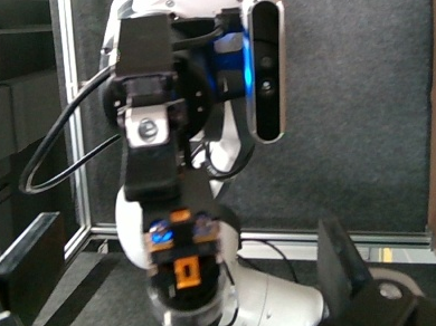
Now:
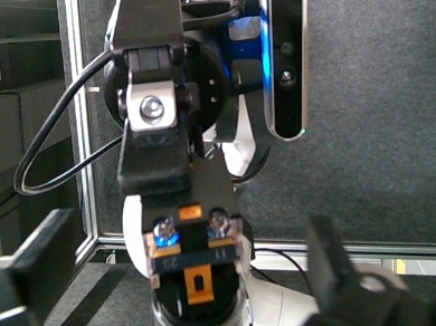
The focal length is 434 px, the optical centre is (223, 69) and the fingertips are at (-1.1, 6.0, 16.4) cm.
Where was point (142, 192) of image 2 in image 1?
[141, 199]
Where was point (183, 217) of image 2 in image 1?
[175, 219]
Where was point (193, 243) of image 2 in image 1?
[183, 240]
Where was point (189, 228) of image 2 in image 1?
[179, 227]
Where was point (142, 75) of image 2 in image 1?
[139, 99]
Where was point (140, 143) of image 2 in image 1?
[138, 158]
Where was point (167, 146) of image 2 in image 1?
[160, 160]
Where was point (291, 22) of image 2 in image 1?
[268, 41]
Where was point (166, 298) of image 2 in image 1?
[161, 283]
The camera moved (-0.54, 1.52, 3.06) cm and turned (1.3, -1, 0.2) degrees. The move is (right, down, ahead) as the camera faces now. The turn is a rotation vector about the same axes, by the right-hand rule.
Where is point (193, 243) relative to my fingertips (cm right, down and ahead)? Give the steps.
Match in image 1: (183, 240)
Lens distortion: small
Corrected for the turn = (183, 240) rotated by (-1.3, 1, -0.2) degrees = (191, 251)
Disparity in y = 251 - 243 = 8 px, too small to triangulate
Depth by eye ≈ 15.9 cm
Right of the camera = (x - centre x) * depth / focal length = (193 - 223) * 15.9 / 434 = -1.1 cm
Down from the camera = (y - centre y) * depth / focal length = (243 - 69) * 15.9 / 434 = 6.4 cm
Offset = (right, down, depth) - fingertips = (-1.1, 6.4, 15.9) - (-1.1, 6.0, 16.4) = (0.0, 0.4, -0.5) cm
Between the fingers? yes
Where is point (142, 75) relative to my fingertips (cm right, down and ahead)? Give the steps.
Match in image 1: (139, 99)
Lens distortion: small
Corrected for the turn = (139, 99) rotated by (-1.3, 1, -0.2) degrees = (147, 109)
Disparity in y = 109 - 75 = 34 px
Pixels from centre = 109 - 69 = 40 px
Depth = (focal length * move down - pixels from centre * move ahead) / disparity = (434 * 1.52 - 40 * 3.06) / 34 = (659.68 - 122.4) / 34 = 537.28 / 34 = 15.8 cm
Right of the camera = (x - centre x) * depth / focal length = (142 - 223) * 15.8 / 434 = -2.9 cm
Down from the camera = (y - centre y) * depth / focal length = (75 - 69) * 15.8 / 434 = 0.2 cm
Offset = (right, down, depth) - fingertips = (-2.9, 0.2, 15.8) - (-1.1, 6.0, 16.4) = (-1.8, -5.8, -0.6) cm
Between the fingers? no
